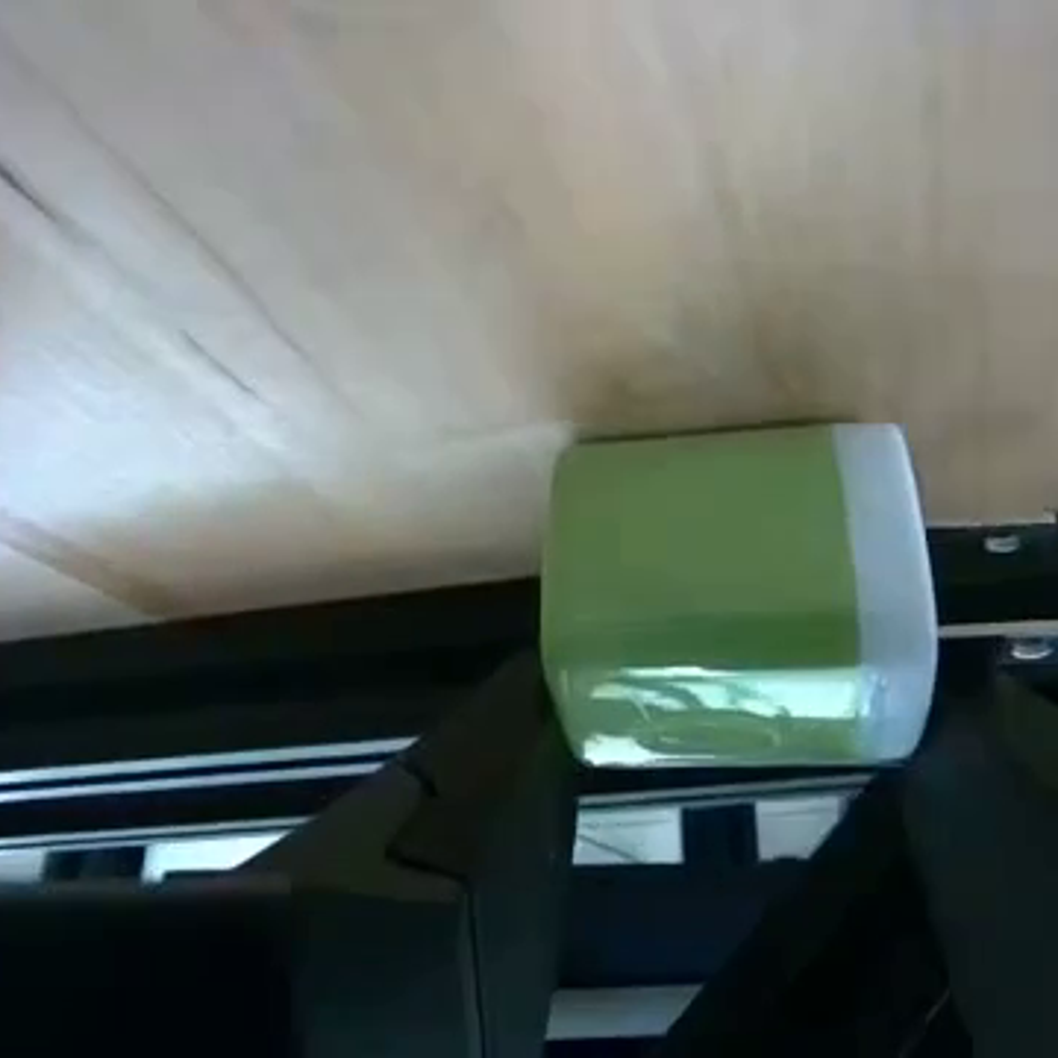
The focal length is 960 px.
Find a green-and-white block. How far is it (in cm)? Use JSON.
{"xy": [727, 601], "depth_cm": 8.7}
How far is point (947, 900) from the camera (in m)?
0.088
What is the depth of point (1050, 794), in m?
0.069
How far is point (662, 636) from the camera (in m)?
0.088
